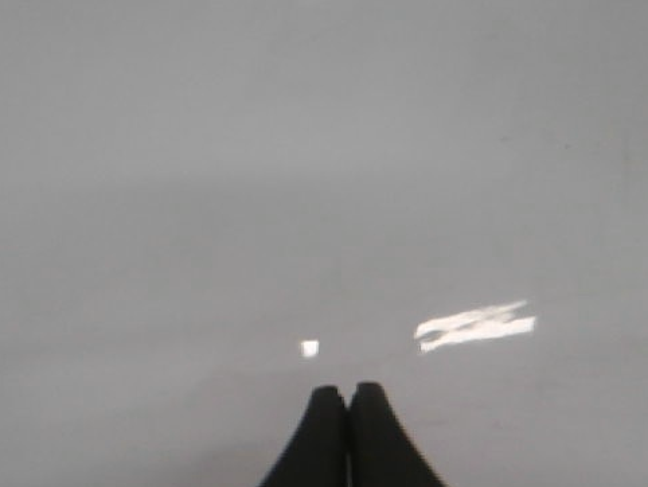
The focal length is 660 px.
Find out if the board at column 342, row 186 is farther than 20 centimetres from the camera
no
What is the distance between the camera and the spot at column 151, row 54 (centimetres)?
17.0 centimetres, roughly.
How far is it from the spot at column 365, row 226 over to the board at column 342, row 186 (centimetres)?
Straight line: 1.2 centimetres.
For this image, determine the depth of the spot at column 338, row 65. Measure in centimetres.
Around 16.5 centimetres.
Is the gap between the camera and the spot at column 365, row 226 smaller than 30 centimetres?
yes
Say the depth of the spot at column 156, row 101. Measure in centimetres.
The spot at column 156, row 101 sits about 17.0 centimetres away.
